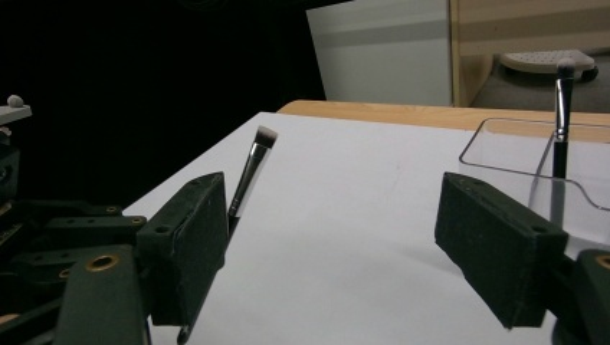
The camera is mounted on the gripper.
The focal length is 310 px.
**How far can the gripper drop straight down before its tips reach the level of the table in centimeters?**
16.8 cm

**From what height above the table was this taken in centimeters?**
23.7 cm

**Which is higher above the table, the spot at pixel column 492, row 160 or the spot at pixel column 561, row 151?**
the spot at pixel column 561, row 151

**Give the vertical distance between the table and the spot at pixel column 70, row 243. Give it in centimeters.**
15.3 cm

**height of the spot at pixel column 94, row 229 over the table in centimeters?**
15.5 cm

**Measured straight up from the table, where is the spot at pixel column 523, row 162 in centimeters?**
6.7 cm

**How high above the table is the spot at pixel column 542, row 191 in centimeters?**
9.0 cm

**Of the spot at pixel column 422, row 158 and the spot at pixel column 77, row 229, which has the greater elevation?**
the spot at pixel column 77, row 229

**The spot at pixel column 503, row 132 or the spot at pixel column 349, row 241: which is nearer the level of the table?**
the spot at pixel column 349, row 241

